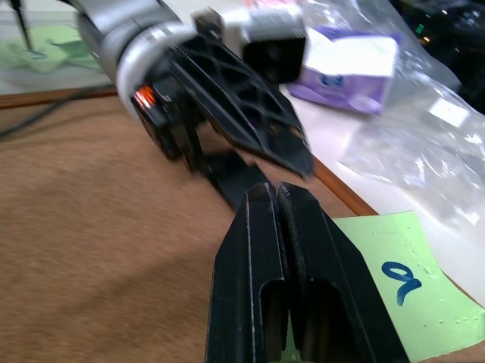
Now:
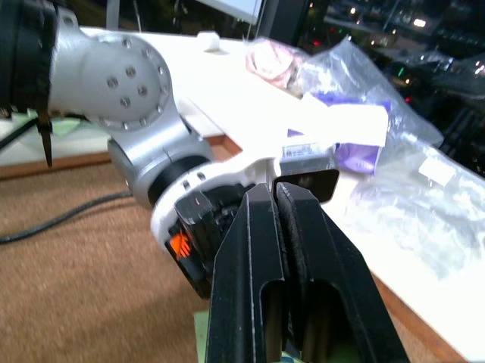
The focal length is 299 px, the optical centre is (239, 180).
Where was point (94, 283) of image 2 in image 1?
[74, 213]
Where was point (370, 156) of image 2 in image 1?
[376, 93]
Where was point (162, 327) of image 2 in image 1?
[145, 255]
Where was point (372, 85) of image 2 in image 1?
[383, 20]
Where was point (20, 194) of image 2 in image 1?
out of view
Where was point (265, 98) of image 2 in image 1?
hidden
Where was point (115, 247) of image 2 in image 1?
[97, 180]
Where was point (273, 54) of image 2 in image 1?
out of view
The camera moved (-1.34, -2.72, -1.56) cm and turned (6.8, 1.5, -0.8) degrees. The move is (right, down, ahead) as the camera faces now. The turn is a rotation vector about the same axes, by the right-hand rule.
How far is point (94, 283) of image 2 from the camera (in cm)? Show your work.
Same point in image 1: (74, 213)
Lens distortion: small
With the camera's turn undone = (74, 213) rotated by (-6.8, -1.5, 0.8) degrees = (59, 248)
Disparity in x = 59 - 94 = -35 px
Pixels from centre = 59 - 239 = -180 px
Depth = (focal length × move right - pixels from centre × move ahead) / disparity = (299 × (-1.34) - (-180) × (-1.56)) / (-35) = (-400.66 - 280.8) / (-35) = -681.46 / (-35) = 19.5 cm
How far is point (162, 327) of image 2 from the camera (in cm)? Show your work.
Same point in image 1: (145, 255)
Lens distortion: small
With the camera's turn undone = (145, 255) rotated by (-6.8, -1.5, 0.8) degrees = (131, 293)
Disparity in y = 293 - 327 = -34 px
Pixels from centre = 293 - 180 = 113 px
Depth = (focal length × move down - pixels from centre × move ahead) / disparity = (299 × (-2.72) - 113 × (-1.56)) / (-34) = (-813.28 - (-176.28)) / (-34) = -637 / (-34) = 18.7 cm
